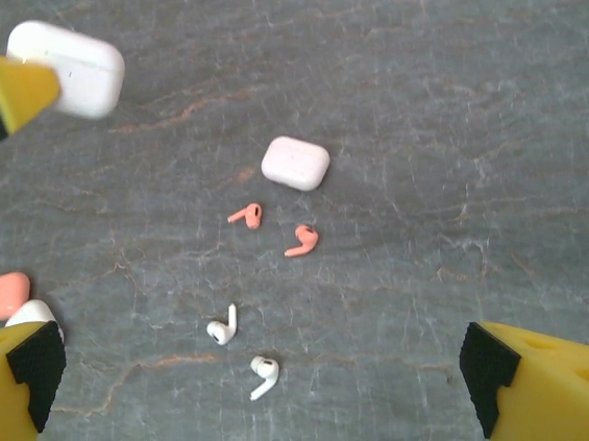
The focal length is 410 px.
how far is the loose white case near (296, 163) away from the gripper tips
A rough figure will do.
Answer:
28 cm
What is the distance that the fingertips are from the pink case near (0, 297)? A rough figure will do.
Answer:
40 cm
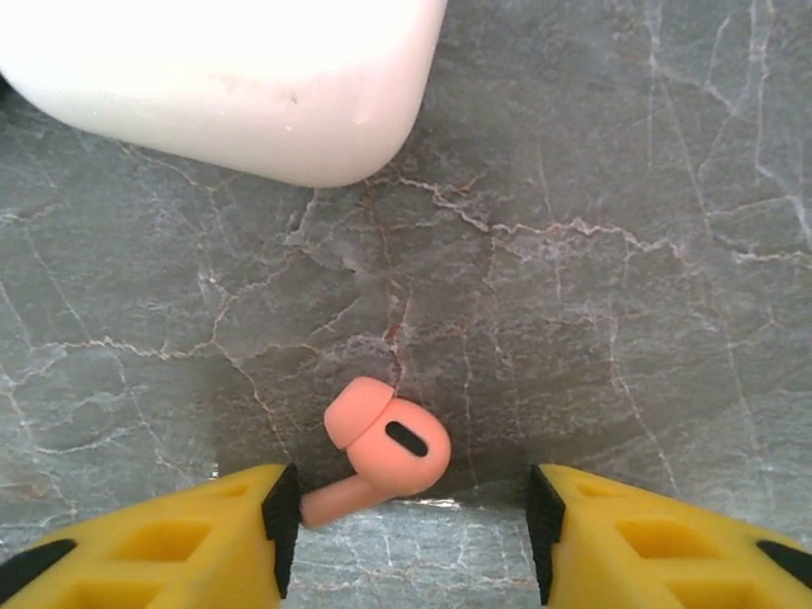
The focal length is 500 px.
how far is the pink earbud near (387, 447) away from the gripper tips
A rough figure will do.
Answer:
2 cm
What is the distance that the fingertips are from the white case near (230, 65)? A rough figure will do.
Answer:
8 cm
